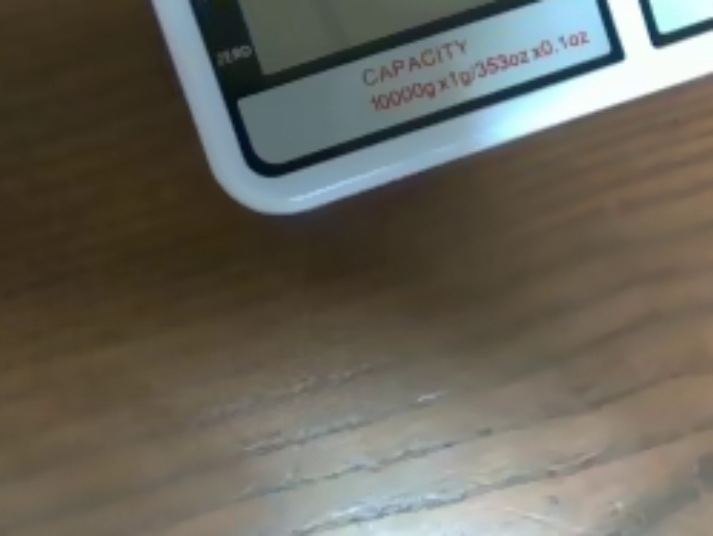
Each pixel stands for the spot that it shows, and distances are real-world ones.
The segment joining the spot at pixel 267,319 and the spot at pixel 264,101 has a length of 1.6 inches.
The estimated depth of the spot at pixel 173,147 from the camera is 6.5 inches.
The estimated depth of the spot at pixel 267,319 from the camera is 6.6 inches.
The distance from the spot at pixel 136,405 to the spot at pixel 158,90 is 2.2 inches.
